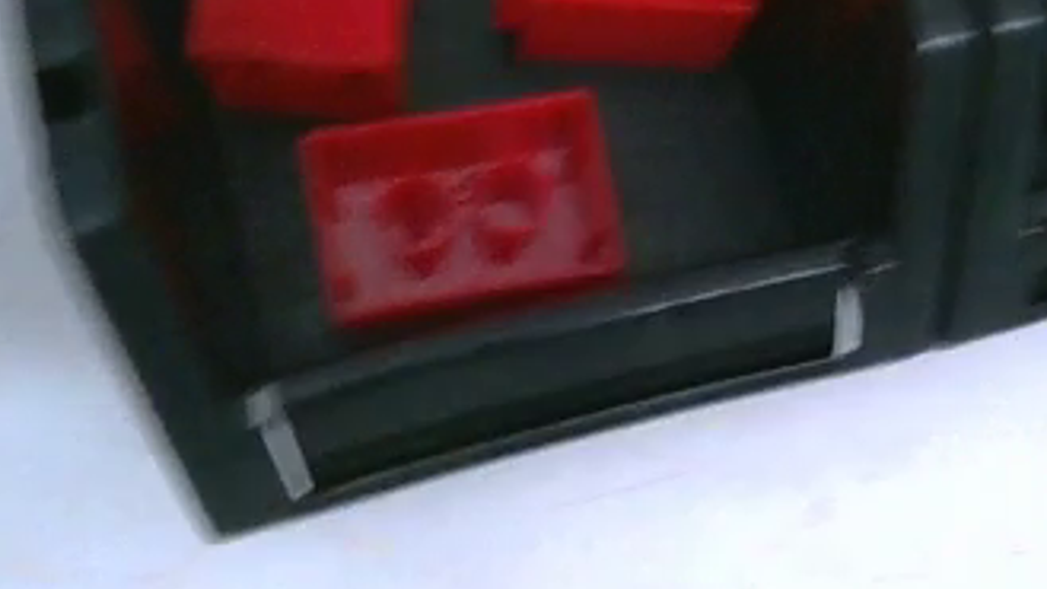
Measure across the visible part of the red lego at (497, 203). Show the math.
Actual size ≈ 4.9 cm
Opposite edges: (315, 232), (611, 185)
Size in the image = √((611 - 315)² + (232 - 185)²) = 300 px
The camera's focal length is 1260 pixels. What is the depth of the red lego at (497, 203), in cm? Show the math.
Depth = focal length × actual size / size in the image = 1260 × 4.9 / 300 = 20.6 cm
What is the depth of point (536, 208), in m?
0.21
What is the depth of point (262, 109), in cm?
22.1
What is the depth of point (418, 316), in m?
0.20
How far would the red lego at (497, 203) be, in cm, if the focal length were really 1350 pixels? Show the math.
Depth = focal length × actual size / size in the image = 1350 × 4.9 / 300 = 22.1 cm
